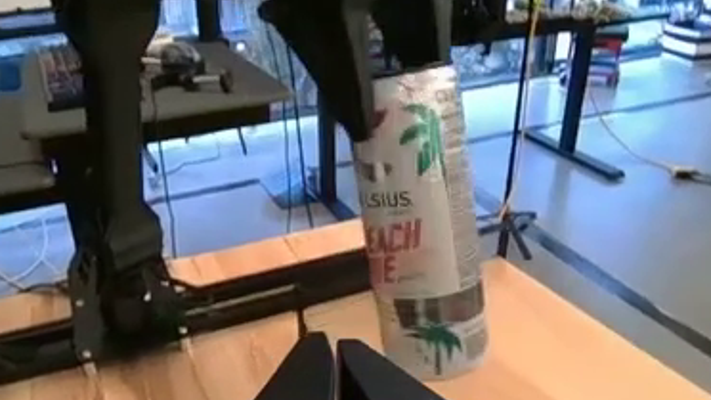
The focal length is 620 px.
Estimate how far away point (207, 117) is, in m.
1.049
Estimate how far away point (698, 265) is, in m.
2.304
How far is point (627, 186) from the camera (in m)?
2.888
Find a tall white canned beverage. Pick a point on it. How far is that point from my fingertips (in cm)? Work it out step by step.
Where the fingertips would meet: pixel (349, 358), depth ≈ 10.9 cm
Tall white canned beverage: pixel (411, 163), depth ≈ 29.6 cm
Ahead = object depth - fingertip depth = 29.6 - 10.9 = 18.7 cm
Right of the fingertips ≈ 4.8 cm
Down from the fingertips ≈ -6.1 cm
Straight-line distance = √(ahead² + right² + down²) = √(18.7² + 4.8² + (-6.1)²) = 20.2 cm
